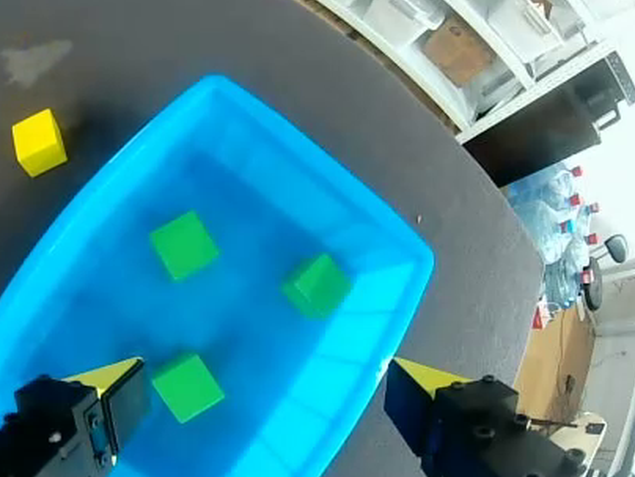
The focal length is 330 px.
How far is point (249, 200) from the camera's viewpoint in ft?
0.71

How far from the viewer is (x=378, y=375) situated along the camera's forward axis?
155 millimetres

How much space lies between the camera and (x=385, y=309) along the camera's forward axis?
0.597ft

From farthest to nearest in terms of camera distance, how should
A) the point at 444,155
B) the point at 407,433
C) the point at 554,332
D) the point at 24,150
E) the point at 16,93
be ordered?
1. the point at 554,332
2. the point at 444,155
3. the point at 16,93
4. the point at 24,150
5. the point at 407,433

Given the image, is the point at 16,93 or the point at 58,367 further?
the point at 16,93

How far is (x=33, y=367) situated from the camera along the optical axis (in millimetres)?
134

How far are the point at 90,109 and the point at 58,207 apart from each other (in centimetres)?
7.9

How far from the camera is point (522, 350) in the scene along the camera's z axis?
315 millimetres

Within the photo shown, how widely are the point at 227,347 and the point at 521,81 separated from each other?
54.13 inches

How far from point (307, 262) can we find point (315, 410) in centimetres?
9.0

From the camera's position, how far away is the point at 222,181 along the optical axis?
0.21 m

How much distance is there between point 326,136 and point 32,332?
25.2 cm

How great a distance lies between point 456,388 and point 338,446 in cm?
8.9

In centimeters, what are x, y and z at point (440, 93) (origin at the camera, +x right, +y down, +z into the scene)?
(56.5, -64.5, 132.2)

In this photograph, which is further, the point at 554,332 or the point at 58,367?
the point at 554,332

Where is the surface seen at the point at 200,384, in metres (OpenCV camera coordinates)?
(-0.059, 0.076, 0.152)

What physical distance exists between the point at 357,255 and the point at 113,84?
0.23 meters

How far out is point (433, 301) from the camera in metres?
0.27

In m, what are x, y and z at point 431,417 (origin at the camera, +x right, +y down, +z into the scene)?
(0.032, 0.047, 0.076)

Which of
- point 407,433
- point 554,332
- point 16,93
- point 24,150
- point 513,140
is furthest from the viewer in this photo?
point 554,332

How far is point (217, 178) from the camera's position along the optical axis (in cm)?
21.2

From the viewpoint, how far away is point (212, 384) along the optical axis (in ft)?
0.51

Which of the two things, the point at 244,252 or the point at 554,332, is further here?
the point at 554,332
